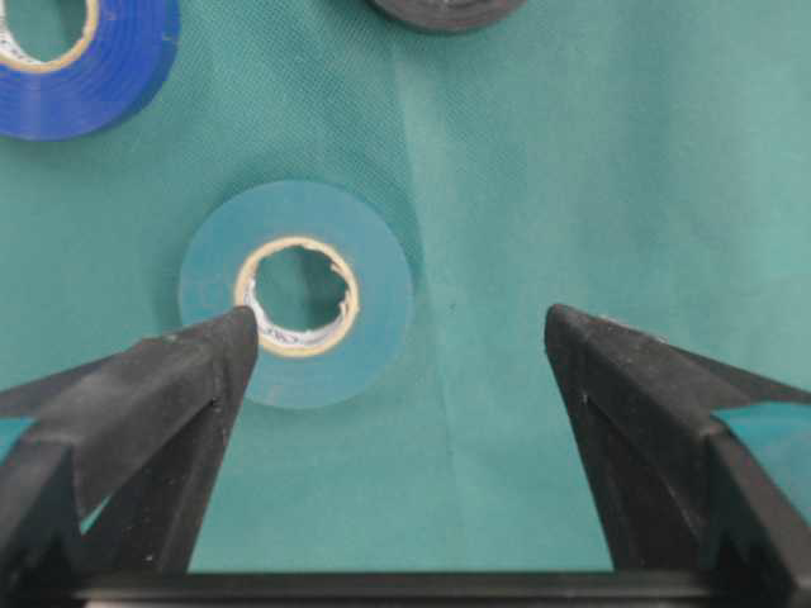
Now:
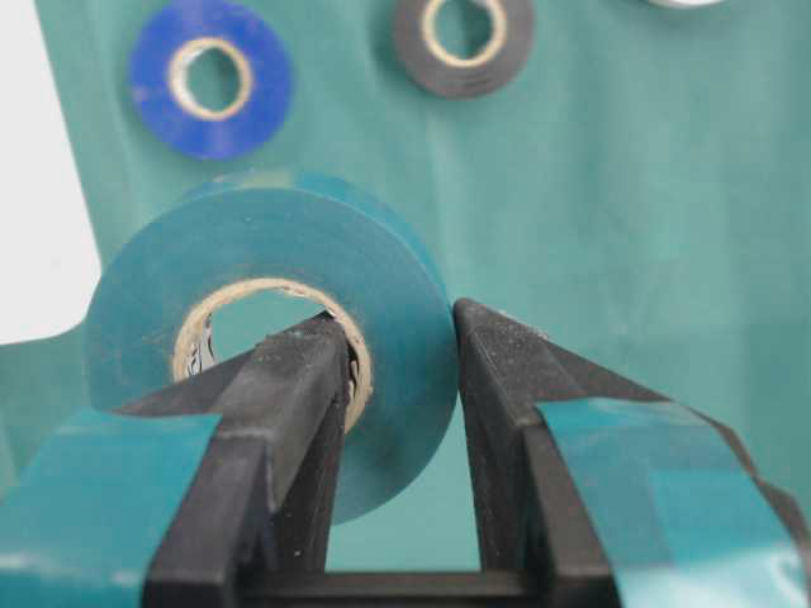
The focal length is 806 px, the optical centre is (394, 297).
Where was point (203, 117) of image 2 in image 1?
[25, 67]
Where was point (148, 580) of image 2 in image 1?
on the gripper
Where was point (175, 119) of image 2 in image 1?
out of view
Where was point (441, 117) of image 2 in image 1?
[419, 63]
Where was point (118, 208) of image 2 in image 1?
out of view
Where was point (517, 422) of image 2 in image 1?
on the gripper
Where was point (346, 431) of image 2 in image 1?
moved
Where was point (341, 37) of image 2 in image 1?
out of view
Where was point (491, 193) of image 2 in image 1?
[500, 184]
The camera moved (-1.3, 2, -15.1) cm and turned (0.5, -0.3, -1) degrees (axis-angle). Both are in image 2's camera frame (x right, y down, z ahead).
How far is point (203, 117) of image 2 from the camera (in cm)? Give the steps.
In image 1: (25, 67)
Lens distortion: small
Without the rotation = (25, 67) rotated by (-0.5, 0.3, 1) degrees = (35, 69)
Parallax in x = 35 − 203 = -168 px
Pixels from centre = 35 − 394 = -359 px
Depth = (focal length × move right − pixels from centre × move ahead) / parallax = (806 × (-1.3) − (-359) × (-15.1)) / (-168) = (-1047.8 − 5420.9) / (-168) = -6468.7 / (-168) = 38.5 cm
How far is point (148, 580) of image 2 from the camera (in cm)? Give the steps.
In image 1: it moves with the camera, so can't triangulate
Depth ≈ 6.5 cm
